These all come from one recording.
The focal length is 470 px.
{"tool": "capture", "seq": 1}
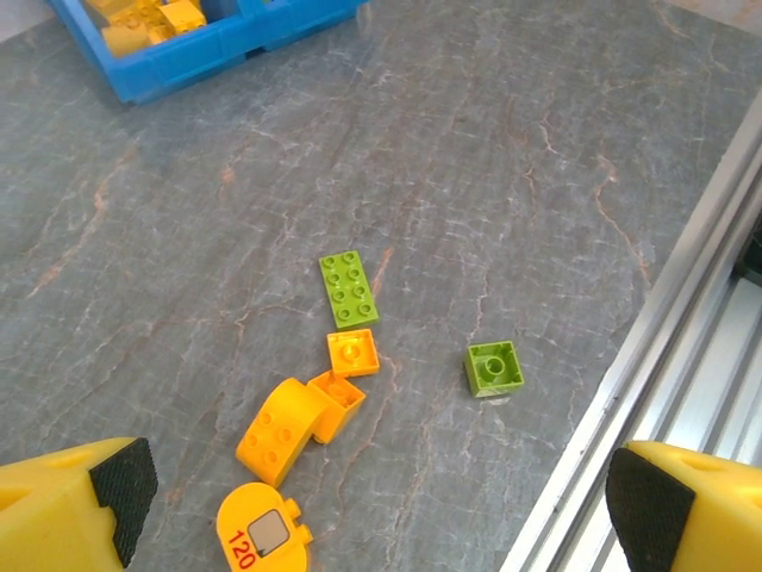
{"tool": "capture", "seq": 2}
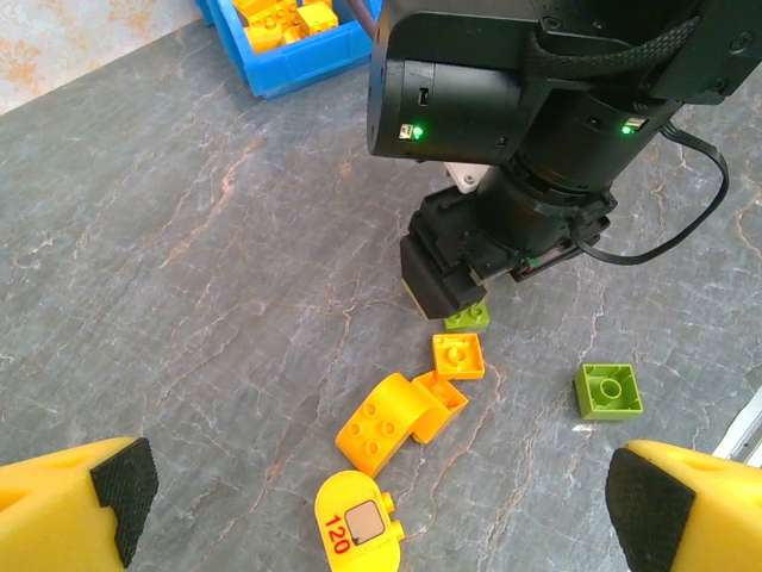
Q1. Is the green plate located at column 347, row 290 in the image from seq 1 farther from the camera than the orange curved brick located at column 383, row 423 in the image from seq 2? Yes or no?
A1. Yes

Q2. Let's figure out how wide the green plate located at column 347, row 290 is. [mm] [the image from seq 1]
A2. Around 33 mm

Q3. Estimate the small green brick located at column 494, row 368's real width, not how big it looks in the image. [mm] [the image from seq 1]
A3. Around 37 mm

